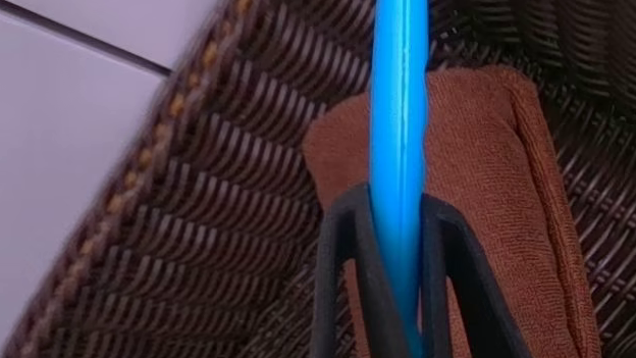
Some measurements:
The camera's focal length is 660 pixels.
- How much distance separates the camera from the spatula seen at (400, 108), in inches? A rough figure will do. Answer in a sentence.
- The spatula seen at (400, 108) sits about 5 inches away.
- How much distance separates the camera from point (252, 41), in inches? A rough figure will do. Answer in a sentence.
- Point (252, 41) sits about 9 inches away.
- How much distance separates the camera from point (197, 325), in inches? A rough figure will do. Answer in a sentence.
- Point (197, 325) sits about 11 inches away.
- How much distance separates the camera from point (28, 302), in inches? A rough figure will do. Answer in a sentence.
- Point (28, 302) sits about 10 inches away.
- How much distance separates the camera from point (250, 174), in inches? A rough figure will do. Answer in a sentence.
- Point (250, 174) sits about 10 inches away.
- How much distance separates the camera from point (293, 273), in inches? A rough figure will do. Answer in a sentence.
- Point (293, 273) sits about 12 inches away.
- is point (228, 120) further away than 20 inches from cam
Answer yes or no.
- No
